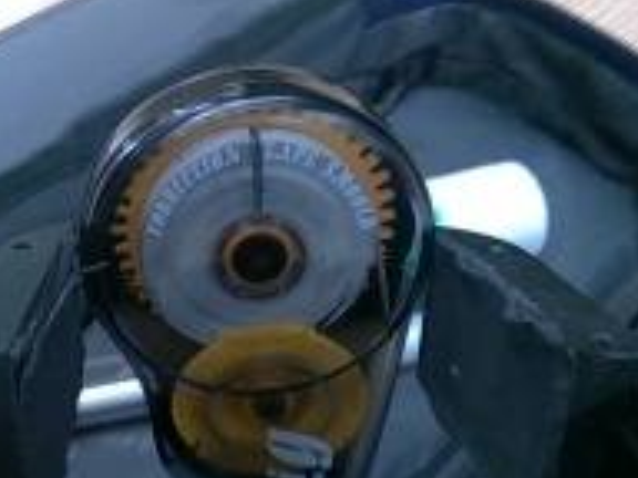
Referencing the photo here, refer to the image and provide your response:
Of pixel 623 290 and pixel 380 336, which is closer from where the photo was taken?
pixel 380 336

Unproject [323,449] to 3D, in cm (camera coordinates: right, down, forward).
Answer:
(0.0, 3.3, 11.3)

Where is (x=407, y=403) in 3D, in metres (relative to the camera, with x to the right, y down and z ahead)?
(0.020, 0.039, 0.175)

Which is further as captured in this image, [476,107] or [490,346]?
[476,107]

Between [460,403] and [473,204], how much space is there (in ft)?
0.294

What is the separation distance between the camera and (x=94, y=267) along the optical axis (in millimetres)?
96

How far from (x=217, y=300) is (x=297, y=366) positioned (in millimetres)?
15

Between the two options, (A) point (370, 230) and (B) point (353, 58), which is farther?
(B) point (353, 58)

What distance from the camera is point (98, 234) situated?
9.5 cm

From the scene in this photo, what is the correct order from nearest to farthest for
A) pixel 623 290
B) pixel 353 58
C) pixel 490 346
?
1. pixel 490 346
2. pixel 623 290
3. pixel 353 58

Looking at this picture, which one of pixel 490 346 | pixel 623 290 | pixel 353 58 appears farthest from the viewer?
pixel 353 58

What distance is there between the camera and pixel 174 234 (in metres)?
0.095

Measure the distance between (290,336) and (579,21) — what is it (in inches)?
5.71

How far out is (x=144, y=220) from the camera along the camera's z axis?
94mm

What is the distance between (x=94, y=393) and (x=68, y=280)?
8.0 cm

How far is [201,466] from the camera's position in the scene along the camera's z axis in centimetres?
11.3

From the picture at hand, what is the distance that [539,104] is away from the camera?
0.224 meters

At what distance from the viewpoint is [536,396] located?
0.081 m

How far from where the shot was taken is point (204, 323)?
0.324 ft

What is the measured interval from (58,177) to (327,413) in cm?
9.0

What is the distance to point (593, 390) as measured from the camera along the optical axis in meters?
0.076

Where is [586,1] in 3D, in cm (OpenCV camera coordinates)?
(9.2, -8.3, 27.9)

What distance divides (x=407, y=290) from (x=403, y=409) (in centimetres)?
7.9
